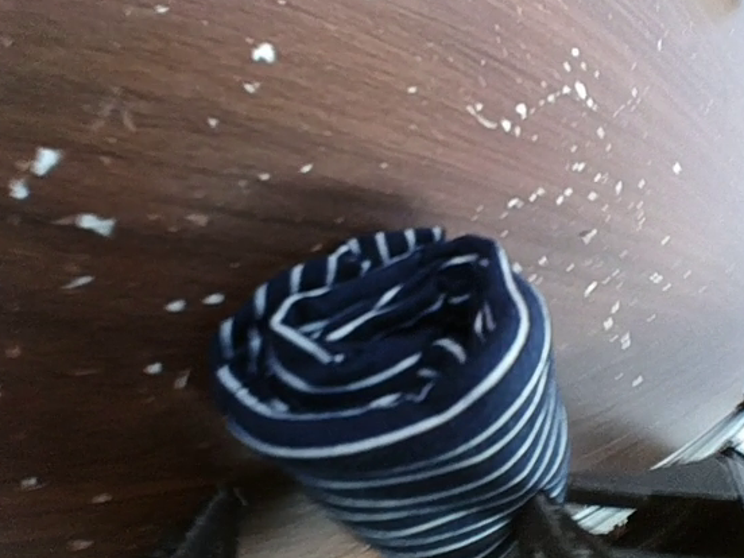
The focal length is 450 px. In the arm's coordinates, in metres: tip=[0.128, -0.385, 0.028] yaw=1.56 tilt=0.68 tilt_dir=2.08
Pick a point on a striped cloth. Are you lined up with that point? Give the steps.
Striped cloth: at (384, 369)
Where the gripper would land if lowered straight down: (379, 512)
Offset right in the picture ≈ -0.008 m
Offset up in the picture ≈ 0.040 m
Picture right, in the arm's axes = (cos(yaw), sin(yaw)) = (cos(1.56), sin(1.56)) = (0.011, 1.000)
Picture up, in the arm's axes = (-sin(yaw), cos(yaw)) = (-1.000, 0.011)
Move = offset right × picture right + offset up × picture up = -0.008 × (0.011, 1.000) + 0.040 × (-1.000, 0.011) = (-0.040, -0.008) m
Target = tip + move = (0.128, -0.385) + (-0.040, -0.008) = (0.088, -0.393) m
Distance to move = √((-0.040)² + (-0.008)²) = 0.041 m
Lined up (within 0.02 m)? 0.041 ≥ 0.02, so no
